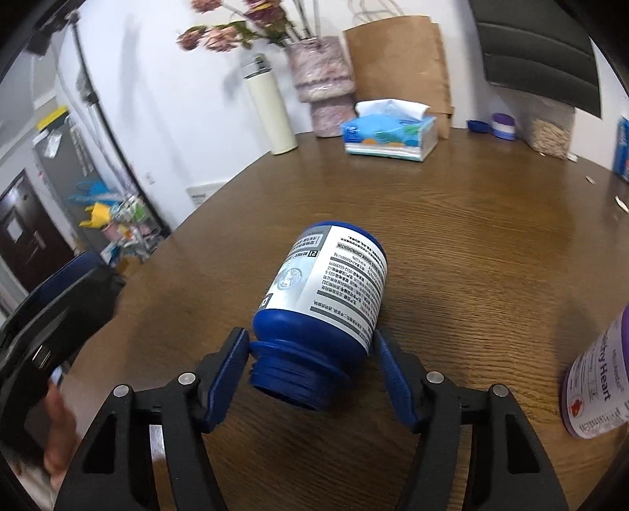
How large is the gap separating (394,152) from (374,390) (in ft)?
1.045

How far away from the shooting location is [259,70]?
1.137 feet

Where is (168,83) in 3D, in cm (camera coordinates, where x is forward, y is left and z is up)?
(61.1, 55.3, 70.9)

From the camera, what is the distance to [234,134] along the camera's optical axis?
0.716m

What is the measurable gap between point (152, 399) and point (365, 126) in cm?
39.2

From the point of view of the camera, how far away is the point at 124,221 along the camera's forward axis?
1265 millimetres

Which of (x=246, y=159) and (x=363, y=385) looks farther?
(x=246, y=159)

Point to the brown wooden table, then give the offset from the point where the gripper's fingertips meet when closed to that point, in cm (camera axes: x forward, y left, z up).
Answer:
(491,244), offset (4.1, -15.8, 5.6)

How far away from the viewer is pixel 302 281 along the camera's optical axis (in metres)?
0.113

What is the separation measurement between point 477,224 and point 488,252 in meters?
0.039

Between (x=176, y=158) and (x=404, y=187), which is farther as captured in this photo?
(x=176, y=158)

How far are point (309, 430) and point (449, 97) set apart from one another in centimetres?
53.4

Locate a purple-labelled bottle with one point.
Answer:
(598,385)

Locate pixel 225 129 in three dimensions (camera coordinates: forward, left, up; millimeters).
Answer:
(713, 301, 479)

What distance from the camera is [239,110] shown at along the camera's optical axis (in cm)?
63.2

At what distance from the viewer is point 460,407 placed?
5.5cm

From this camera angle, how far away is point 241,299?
0.206m

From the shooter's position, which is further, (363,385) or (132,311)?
(132,311)

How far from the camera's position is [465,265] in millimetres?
165

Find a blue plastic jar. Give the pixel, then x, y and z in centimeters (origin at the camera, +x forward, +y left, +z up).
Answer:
(326, 291), at (10.9, -0.7, -1.1)
